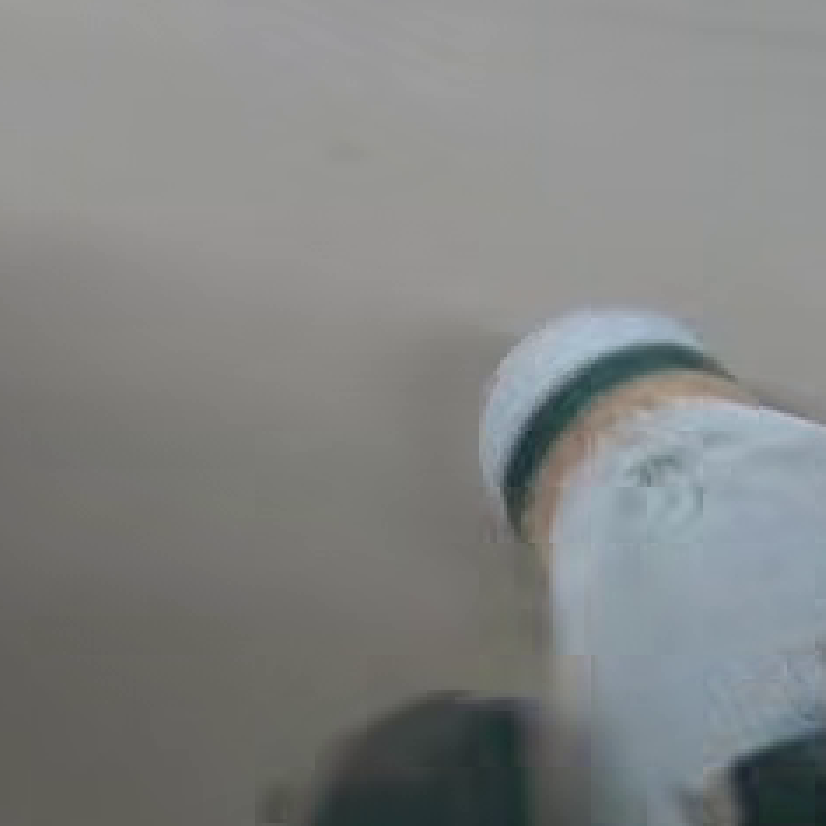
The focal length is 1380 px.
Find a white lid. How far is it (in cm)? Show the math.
Location: (568, 344)
Edges: (481, 438), (651, 315)
Size in the image = √((651 − 481)² + (438 − 315)²) = 210 px
Actual size ≈ 2.2 cm
Distance = focal length × actual size ÷ size in the image = 1380 × 2.2 ÷ 210 = 14.5 cm
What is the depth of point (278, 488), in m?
0.142
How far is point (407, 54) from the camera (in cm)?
19.2
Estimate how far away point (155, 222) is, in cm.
16.8
